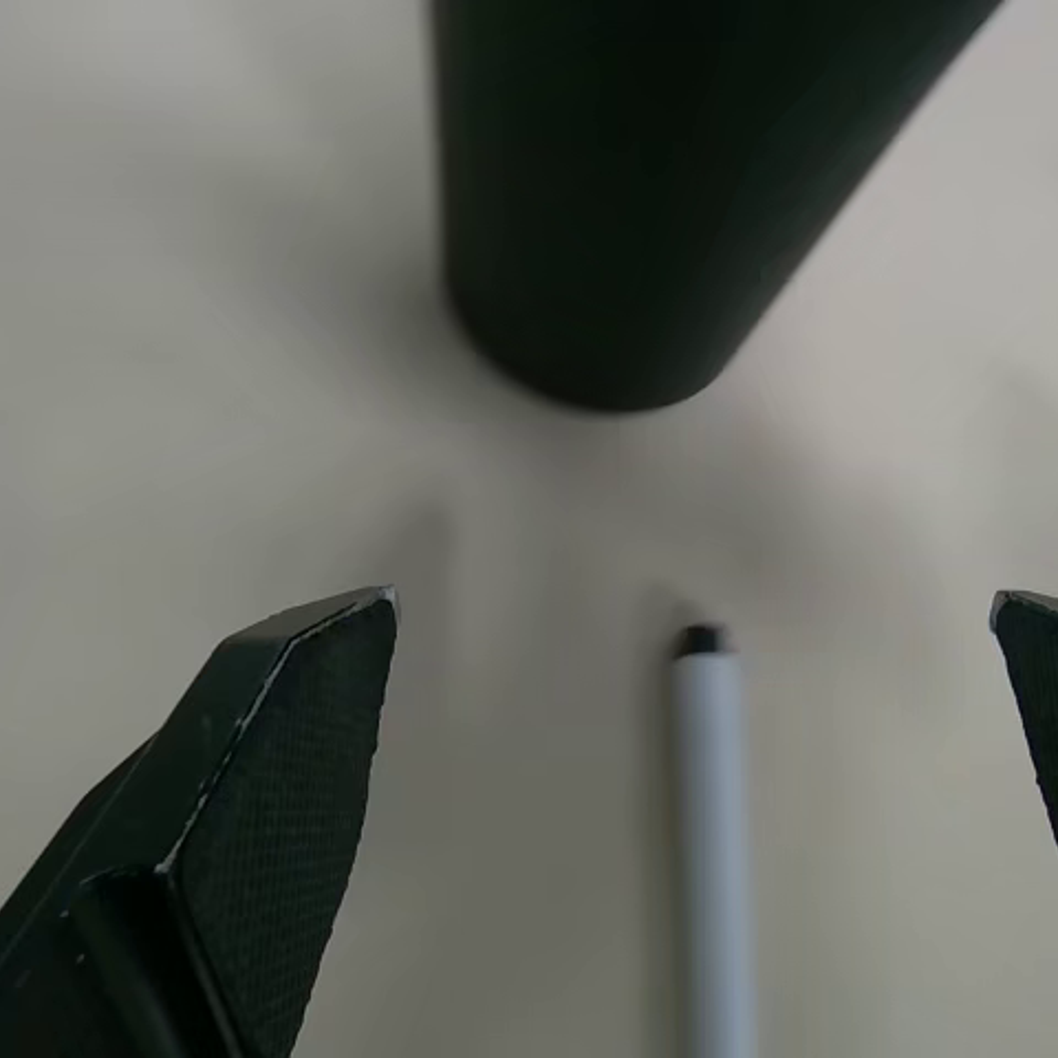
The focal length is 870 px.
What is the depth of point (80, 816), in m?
0.061
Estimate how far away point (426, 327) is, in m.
0.168
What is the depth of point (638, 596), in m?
0.157
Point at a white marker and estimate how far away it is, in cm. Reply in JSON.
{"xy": [708, 671], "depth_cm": 14.5}
